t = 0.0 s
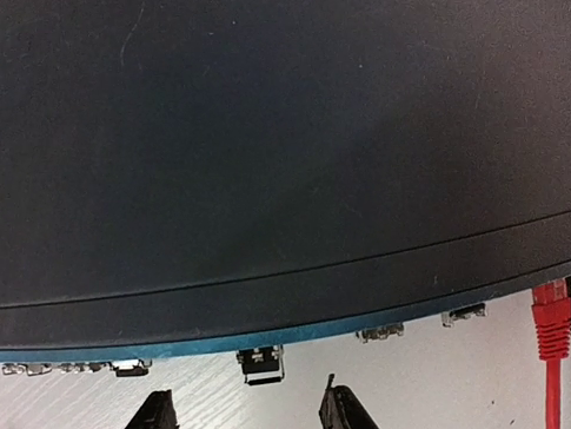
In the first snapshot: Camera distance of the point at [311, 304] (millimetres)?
The estimated depth of the point at [311, 304] from the camera is 115 mm.

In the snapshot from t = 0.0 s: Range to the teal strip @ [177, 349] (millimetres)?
Along the camera's viewing axis, the teal strip @ [177, 349] is 115 mm out.

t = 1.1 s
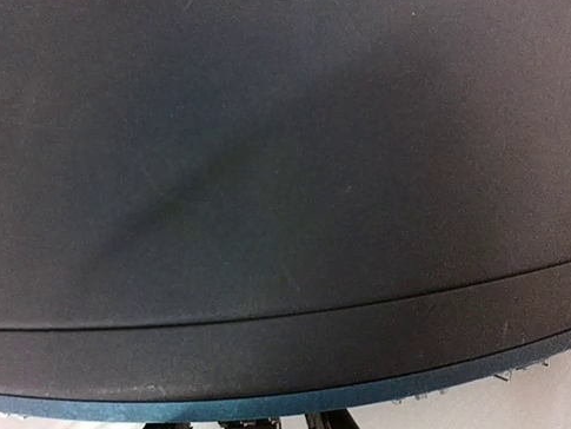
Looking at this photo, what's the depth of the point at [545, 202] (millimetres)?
Looking through the camera, the point at [545, 202] is about 81 mm away.

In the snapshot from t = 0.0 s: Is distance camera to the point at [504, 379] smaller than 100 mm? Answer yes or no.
no

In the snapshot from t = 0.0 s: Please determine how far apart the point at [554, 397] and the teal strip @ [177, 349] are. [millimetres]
The vector from the point at [554, 397] to the teal strip @ [177, 349] has a length of 135 mm.

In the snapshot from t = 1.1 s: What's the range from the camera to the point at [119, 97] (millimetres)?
The point at [119, 97] appears at a camera distance of 83 mm.

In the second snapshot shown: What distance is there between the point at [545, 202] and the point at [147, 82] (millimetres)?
The 3D distance between the point at [545, 202] and the point at [147, 82] comes to 95 mm.

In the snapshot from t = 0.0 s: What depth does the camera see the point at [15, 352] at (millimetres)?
Relative to the camera, the point at [15, 352] sits at a depth of 117 mm.

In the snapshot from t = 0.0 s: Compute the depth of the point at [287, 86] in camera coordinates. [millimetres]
The point at [287, 86] appears at a camera distance of 132 mm.

